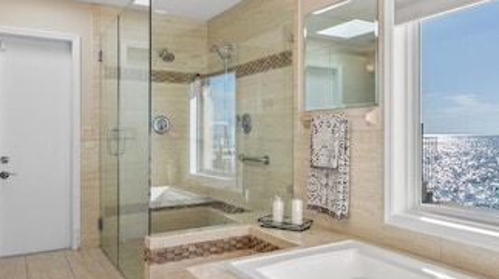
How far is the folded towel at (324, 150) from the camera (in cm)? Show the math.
Edge pixels: (330, 136), (330, 169)
Real span: about 21.3 cm
Span in pixels = 169 - 136 = 33 px
Focal length: about 460 px
Distance from the camera = focal length * real span / span in pixels = 460 * 21.3 / 33 = 296.9 cm
